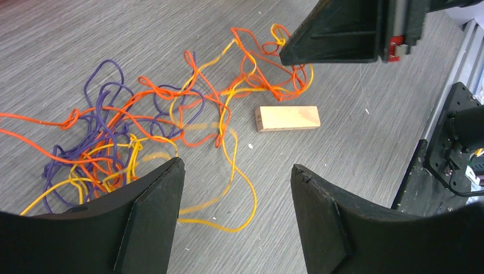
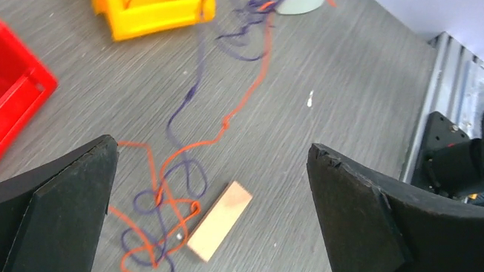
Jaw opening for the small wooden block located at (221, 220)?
A gripper closing on the small wooden block located at (221, 220) needs an opening of about 1.1 inches.
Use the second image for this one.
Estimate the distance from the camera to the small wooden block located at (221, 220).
The small wooden block located at (221, 220) appears at a camera distance of 11.6 inches.
